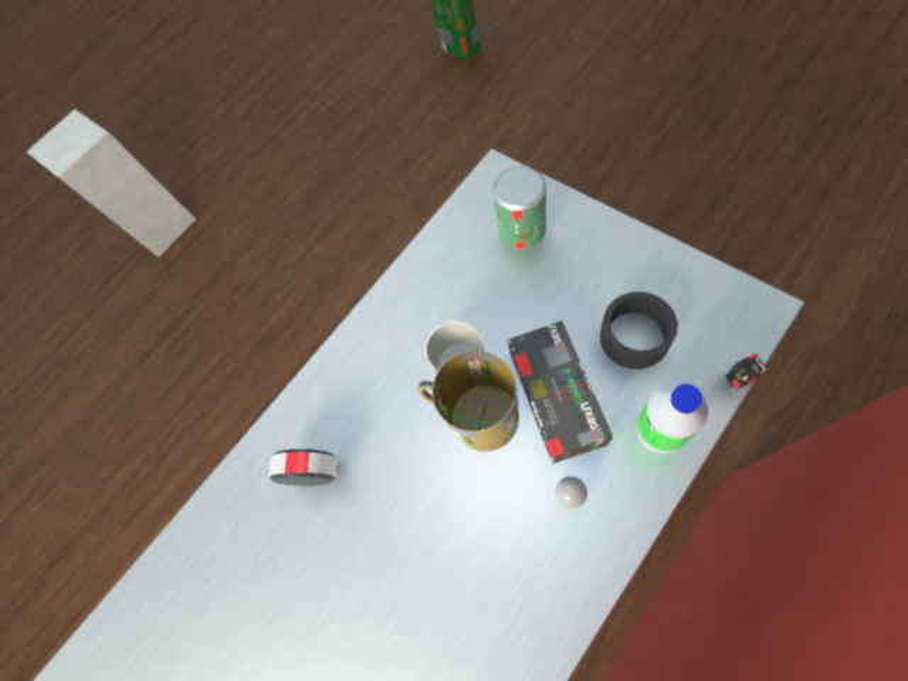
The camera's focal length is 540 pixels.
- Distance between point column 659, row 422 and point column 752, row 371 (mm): 155
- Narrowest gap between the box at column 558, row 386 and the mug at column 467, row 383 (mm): 15
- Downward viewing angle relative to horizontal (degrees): 65
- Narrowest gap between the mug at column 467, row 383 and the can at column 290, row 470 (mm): 140
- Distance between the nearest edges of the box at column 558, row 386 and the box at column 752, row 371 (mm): 177
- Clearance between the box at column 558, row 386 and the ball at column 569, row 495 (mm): 23
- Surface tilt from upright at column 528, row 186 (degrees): 90
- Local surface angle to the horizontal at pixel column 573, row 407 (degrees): 0
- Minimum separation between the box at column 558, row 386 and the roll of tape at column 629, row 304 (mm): 45
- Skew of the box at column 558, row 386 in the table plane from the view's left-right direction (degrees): 73
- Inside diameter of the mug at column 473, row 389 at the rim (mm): 97
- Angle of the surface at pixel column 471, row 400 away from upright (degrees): 89
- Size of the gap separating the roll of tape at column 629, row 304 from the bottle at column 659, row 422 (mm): 53
